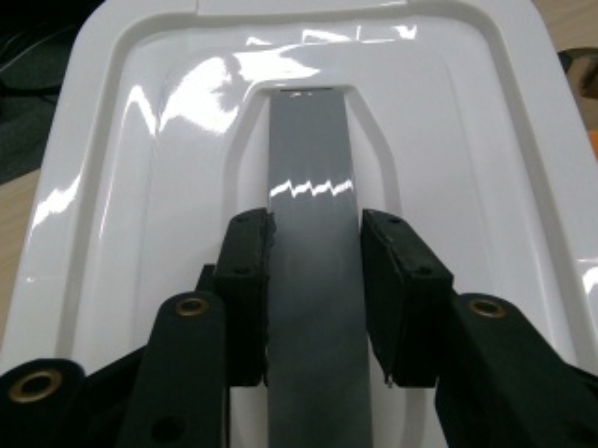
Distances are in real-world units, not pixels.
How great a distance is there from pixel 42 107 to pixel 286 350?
1694 mm

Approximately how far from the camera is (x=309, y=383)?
0.284 feet

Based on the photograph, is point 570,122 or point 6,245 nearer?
point 570,122

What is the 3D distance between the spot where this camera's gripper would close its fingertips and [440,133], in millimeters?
50

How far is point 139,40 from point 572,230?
150mm

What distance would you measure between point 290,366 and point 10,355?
0.07 metres

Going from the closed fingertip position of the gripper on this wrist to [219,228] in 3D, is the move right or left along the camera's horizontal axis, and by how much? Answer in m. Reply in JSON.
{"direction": "left", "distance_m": 0.026}

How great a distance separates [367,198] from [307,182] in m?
0.02

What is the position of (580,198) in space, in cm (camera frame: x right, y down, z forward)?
(7.0, -0.6, 10.4)

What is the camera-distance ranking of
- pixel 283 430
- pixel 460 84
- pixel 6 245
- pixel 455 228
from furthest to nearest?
pixel 6 245 → pixel 460 84 → pixel 455 228 → pixel 283 430

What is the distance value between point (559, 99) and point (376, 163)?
0.06 meters

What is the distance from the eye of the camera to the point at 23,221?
365 millimetres

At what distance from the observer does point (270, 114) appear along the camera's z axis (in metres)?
0.11

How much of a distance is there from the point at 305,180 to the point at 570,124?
3.01 inches

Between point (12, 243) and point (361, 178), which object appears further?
point (12, 243)

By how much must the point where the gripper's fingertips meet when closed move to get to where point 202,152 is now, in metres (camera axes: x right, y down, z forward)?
(-0.033, -0.029, 0.007)

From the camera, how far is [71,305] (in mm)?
98

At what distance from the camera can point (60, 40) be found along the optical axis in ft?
5.42

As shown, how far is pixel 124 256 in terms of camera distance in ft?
0.35

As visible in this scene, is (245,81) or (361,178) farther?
(245,81)

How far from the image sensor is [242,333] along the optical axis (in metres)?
0.07

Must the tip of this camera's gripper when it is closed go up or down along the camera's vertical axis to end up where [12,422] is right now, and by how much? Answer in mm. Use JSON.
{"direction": "down", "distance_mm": 17}

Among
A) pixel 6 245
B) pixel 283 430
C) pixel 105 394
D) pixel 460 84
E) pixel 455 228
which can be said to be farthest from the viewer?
pixel 6 245

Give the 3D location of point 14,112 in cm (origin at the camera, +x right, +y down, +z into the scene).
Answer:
(-103.6, -40.5, 141.7)

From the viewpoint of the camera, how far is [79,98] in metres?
0.13

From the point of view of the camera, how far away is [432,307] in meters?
0.07

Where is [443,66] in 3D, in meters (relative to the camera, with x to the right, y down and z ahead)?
(0.046, -0.051, 0.132)
